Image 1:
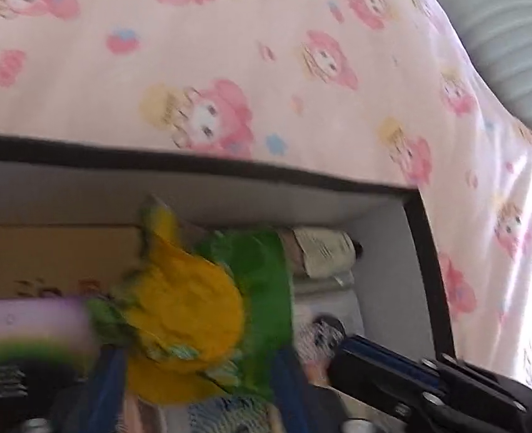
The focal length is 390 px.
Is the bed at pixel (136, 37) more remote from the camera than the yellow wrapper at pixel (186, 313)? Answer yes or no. Yes
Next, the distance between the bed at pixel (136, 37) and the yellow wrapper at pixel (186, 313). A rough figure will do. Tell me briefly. 234 millimetres
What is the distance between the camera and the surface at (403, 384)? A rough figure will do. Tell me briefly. About 141 millimetres.
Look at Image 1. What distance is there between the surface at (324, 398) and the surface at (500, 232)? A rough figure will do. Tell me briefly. About 447 millimetres, straight-line.
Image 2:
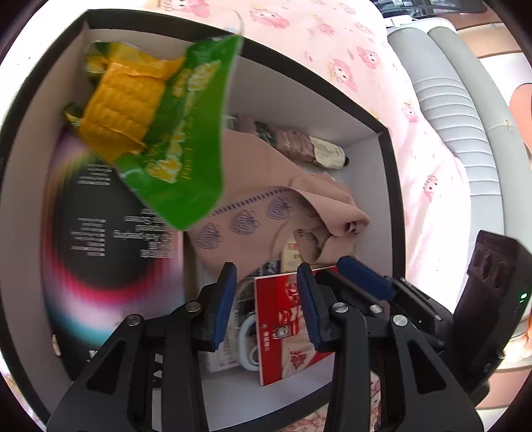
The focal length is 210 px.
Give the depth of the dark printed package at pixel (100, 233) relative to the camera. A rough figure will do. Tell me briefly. I'd estimate 86 millimetres.
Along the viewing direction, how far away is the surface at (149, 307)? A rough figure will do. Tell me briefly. The surface at (149, 307) sits about 96 millimetres away.
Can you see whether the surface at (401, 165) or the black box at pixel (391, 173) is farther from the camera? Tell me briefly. It's the surface at (401, 165).
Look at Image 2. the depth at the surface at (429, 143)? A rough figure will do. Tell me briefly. Roughly 354 millimetres from the viewpoint.
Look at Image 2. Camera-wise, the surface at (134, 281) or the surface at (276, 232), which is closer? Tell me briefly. Should be the surface at (134, 281).
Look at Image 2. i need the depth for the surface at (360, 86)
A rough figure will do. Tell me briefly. It's roughly 314 millimetres from the lens.
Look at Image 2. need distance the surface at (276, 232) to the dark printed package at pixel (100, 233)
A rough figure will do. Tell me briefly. Straight line: 119 millimetres.
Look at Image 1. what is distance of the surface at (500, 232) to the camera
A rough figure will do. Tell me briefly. 427 millimetres, roughly.
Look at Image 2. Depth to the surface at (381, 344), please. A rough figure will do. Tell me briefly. Maybe 67 millimetres.
